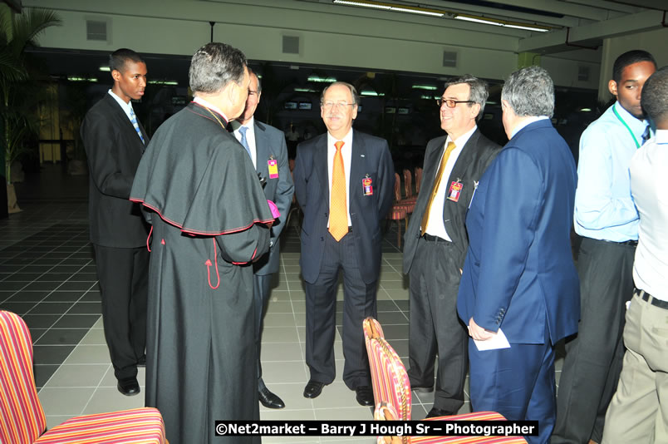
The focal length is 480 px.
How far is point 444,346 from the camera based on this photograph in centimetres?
283

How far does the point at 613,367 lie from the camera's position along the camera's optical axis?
8.25 ft

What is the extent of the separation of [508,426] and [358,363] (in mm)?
1461

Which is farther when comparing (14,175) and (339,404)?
(14,175)

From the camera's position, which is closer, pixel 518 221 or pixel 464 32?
pixel 518 221

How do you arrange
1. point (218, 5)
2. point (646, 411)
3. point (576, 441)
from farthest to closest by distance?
point (218, 5)
point (576, 441)
point (646, 411)

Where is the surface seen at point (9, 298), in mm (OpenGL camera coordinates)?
(-3166, -750, -4676)

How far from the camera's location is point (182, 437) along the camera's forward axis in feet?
6.55

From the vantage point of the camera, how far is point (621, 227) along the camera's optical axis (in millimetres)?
2236

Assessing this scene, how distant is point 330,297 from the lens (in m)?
3.11

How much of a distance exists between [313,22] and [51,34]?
20.7 feet

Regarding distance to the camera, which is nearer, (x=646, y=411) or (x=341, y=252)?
(x=646, y=411)

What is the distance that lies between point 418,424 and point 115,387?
7.69 feet

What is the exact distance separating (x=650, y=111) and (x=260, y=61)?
39.3 ft

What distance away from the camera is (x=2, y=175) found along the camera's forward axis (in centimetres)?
867

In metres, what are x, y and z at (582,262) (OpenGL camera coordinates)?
(1.25, -0.20, -2.41)

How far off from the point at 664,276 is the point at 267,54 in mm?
12080

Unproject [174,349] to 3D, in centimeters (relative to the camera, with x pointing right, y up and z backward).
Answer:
(-65, -52, -196)

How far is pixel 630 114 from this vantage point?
2320 mm

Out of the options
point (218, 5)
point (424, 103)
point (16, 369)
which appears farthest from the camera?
point (424, 103)

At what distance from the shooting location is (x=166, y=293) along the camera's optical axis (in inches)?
76.4

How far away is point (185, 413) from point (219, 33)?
11.7 metres

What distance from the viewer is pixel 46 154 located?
1928cm
